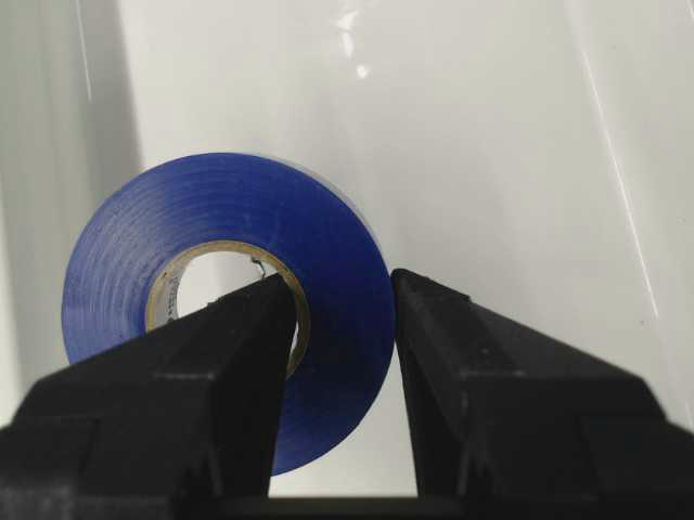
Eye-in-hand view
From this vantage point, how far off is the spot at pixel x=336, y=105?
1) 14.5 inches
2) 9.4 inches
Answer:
2
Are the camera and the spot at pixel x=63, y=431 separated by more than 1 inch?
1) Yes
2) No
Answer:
1
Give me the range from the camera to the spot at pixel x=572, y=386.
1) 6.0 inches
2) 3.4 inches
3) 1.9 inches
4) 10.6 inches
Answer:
2
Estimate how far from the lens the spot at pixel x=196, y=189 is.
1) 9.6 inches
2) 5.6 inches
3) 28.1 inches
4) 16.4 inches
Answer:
2
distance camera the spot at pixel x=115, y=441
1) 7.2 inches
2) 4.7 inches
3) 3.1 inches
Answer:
3
